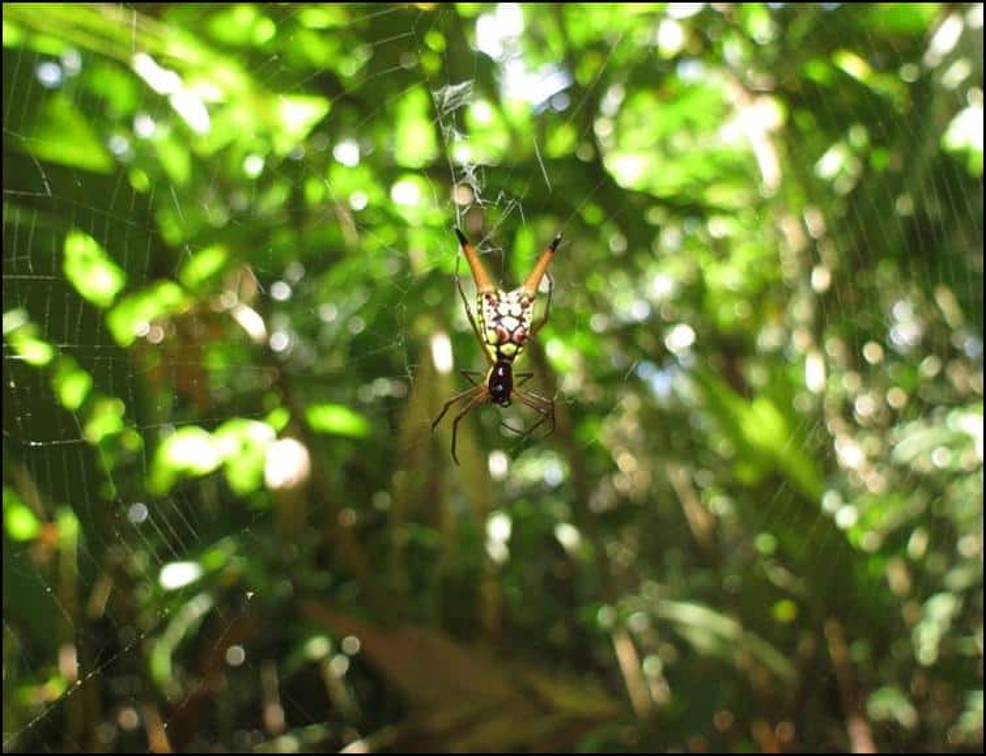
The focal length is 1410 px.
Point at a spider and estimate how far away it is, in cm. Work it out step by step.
Pixel: (502, 342)
Opposite edges: (458, 462), (557, 234)
Size in pixels = √((557 − 458)² + (462 − 234)²) = 249 px
True size ≈ 2.6 cm
Depth = focal length × true size / size in pixels = 1410 × 2.6 / 249 = 14.7 cm
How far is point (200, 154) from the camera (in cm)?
16.2
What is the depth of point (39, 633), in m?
0.154
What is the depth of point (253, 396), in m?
0.163
